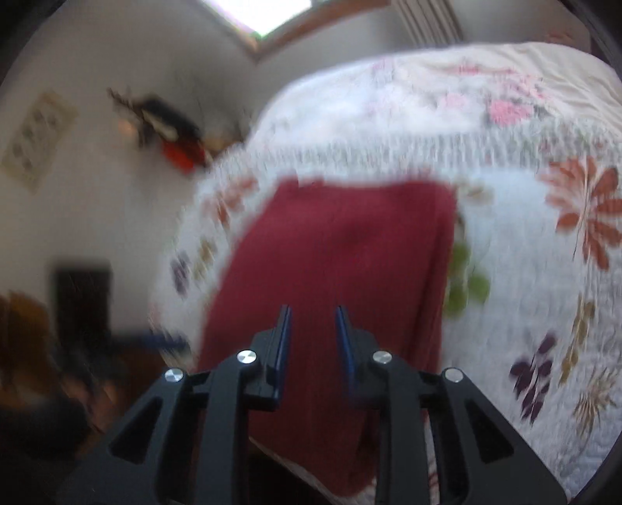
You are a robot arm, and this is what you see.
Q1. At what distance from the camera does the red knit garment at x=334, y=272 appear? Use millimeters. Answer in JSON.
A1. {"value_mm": 170}

